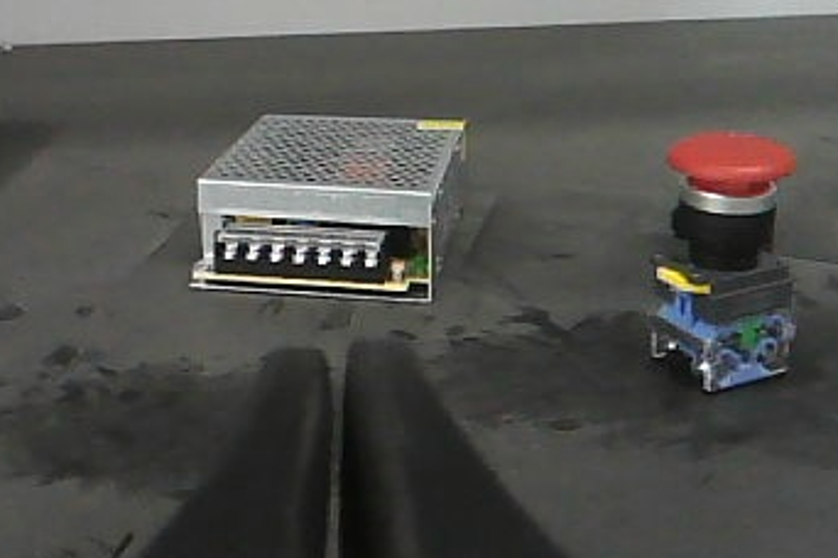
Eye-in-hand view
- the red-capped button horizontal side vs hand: Right
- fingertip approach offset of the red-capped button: 24.6 centimeters
